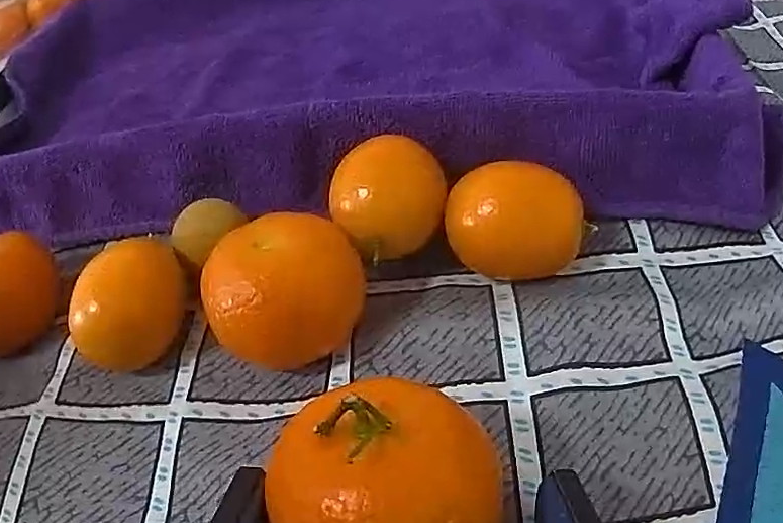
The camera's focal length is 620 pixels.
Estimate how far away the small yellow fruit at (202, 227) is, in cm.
17.5
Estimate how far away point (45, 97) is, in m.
0.269
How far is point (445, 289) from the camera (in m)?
0.164
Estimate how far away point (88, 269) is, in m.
0.151
